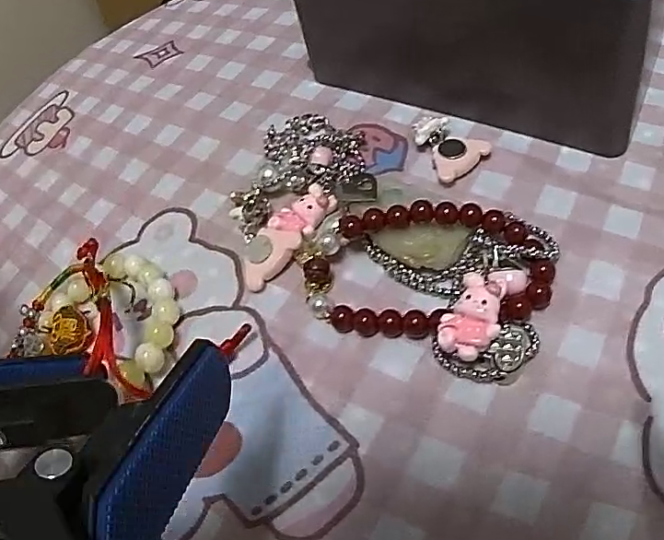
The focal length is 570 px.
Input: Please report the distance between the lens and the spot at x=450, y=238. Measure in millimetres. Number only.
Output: 174
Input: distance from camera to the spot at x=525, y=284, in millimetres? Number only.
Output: 158
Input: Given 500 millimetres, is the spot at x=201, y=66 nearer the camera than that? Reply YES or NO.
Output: YES
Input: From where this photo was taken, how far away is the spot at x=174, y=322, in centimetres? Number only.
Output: 18.7
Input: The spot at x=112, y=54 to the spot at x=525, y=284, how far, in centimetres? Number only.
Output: 27.3
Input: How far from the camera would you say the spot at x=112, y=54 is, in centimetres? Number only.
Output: 30.7
